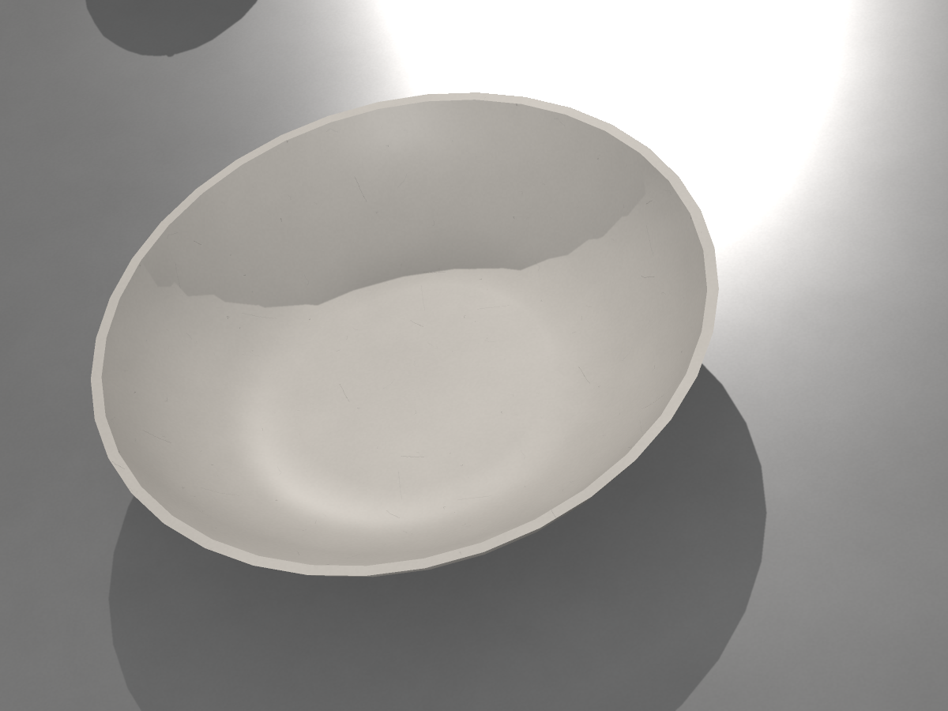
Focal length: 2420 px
The bowl located at (x=404, y=334) sits 67.1cm from the camera.
The depth at the spot at pixel (x=104, y=295) is 71.1cm.
From the viewpoint of this photo, the spot at pixel (x=317, y=280) is 68.8cm away.
